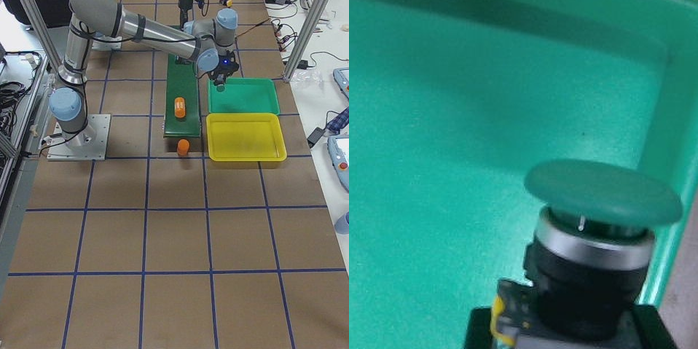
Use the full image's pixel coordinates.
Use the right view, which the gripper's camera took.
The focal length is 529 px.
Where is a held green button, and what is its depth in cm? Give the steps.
Position in the image: (601, 192)
Edge pixels: (527, 173), (682, 212)
Size in the image = √((682 − 527)² + (212 − 173)²) = 160 px
Actual size ≈ 4.3 cm
Distance = focal length × actual size / size in the image = 529 × 4.3 / 160 = 14.2 cm
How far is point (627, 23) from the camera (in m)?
0.225
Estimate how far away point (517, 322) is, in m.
0.132
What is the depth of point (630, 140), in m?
0.240
